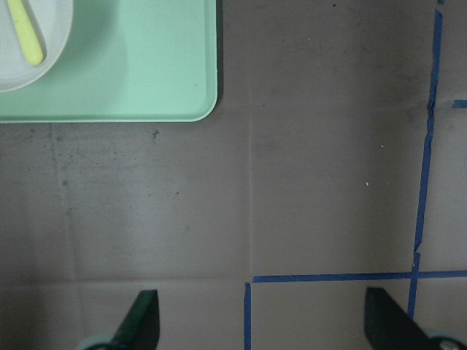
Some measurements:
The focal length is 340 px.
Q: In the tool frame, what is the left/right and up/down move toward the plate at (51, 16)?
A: 9.2 inches to the left and 8.9 inches up
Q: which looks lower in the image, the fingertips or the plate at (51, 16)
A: the fingertips
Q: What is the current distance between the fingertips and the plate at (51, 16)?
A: 16.5 inches
